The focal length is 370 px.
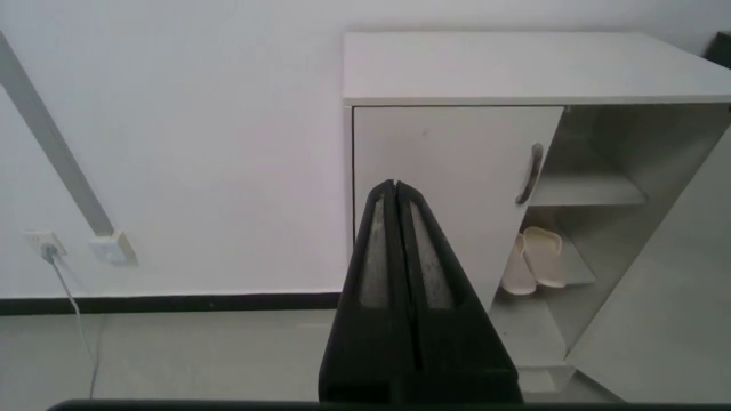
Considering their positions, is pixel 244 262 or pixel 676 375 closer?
pixel 676 375

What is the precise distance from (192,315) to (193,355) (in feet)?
0.433

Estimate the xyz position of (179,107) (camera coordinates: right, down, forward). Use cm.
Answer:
(-36.9, -20.6, 74.9)

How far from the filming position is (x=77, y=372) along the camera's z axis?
1.030 m

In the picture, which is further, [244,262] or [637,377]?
[244,262]

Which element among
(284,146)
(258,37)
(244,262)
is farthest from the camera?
(244,262)

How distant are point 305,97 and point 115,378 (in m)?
0.929

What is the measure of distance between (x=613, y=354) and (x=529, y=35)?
683 millimetres

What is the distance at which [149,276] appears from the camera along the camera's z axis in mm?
1066

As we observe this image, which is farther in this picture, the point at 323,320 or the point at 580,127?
the point at 323,320

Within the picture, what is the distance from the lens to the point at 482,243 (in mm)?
600

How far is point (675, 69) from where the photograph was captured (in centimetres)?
52.0

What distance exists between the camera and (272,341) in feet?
3.588

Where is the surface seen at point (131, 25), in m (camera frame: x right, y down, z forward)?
(-0.405, -0.323, 0.652)

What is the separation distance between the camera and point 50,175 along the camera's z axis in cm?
84.1

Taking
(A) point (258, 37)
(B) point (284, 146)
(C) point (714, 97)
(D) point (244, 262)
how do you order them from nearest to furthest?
(C) point (714, 97) < (A) point (258, 37) < (B) point (284, 146) < (D) point (244, 262)

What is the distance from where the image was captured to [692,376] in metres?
0.711

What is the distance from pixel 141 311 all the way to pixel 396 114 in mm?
1094

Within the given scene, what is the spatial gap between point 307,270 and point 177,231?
356 mm

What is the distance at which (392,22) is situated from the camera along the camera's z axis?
66.3cm

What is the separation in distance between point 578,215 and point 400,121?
2.097ft

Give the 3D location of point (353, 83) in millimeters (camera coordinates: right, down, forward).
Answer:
(-13, -152, 451)

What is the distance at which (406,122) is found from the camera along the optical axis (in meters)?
0.448
